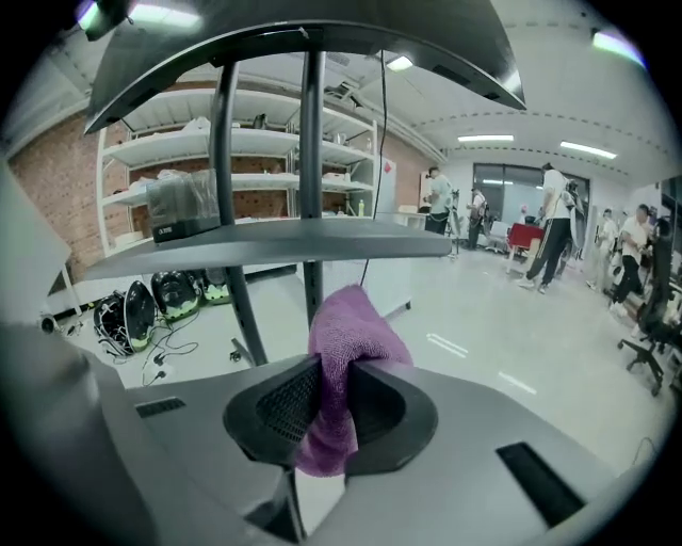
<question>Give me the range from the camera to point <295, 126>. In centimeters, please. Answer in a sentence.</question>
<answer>The depth of point <295, 126> is 171 centimeters.</answer>
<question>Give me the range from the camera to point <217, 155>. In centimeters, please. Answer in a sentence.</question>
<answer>The depth of point <217, 155> is 25 centimeters.</answer>
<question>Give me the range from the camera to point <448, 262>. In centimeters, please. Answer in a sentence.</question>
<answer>The depth of point <448, 262> is 235 centimeters.</answer>
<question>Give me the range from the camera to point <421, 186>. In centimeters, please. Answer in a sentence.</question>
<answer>The depth of point <421, 186> is 397 centimeters.</answer>
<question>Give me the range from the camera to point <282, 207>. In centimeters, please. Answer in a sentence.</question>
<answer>The depth of point <282, 207> is 208 centimeters.</answer>
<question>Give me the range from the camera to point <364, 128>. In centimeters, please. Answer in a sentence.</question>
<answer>The depth of point <364, 128> is 178 centimeters.</answer>
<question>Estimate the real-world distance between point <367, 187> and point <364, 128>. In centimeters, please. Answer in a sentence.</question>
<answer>The estimated distance from point <364, 128> to point <367, 187> is 88 centimeters.</answer>
